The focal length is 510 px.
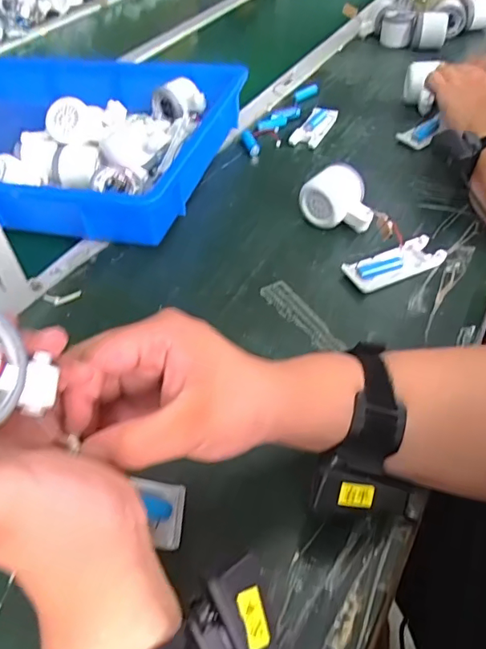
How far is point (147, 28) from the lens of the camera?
4.976 feet

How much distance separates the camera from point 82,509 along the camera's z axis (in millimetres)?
198

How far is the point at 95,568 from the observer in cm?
19.8

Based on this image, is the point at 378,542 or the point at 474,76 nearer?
the point at 378,542

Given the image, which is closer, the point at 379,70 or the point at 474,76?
the point at 474,76

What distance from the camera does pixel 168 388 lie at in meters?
0.288

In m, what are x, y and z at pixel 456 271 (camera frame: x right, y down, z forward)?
(0.222, -0.055, 0.529)

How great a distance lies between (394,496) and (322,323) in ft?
0.643

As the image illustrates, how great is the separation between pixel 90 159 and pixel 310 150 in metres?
0.307

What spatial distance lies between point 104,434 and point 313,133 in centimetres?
59.9

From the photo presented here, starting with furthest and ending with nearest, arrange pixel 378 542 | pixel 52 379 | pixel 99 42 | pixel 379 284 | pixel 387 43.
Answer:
1. pixel 99 42
2. pixel 387 43
3. pixel 379 284
4. pixel 378 542
5. pixel 52 379

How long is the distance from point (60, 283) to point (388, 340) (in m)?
0.342

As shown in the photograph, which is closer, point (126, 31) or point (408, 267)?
point (408, 267)

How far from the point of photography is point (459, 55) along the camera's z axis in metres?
1.005

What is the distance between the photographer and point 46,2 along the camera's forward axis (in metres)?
1.207

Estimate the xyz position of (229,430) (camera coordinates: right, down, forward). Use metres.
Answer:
(-0.007, 0.058, 0.280)

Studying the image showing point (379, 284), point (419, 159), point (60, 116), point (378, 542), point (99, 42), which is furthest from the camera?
point (99, 42)

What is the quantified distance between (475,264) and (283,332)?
0.722ft

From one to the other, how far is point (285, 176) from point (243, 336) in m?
0.321

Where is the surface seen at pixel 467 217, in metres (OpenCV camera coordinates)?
(0.260, -0.124, 0.589)

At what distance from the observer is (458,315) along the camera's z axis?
499 millimetres

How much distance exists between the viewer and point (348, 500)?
32.1cm

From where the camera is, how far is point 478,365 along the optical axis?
1.177 feet
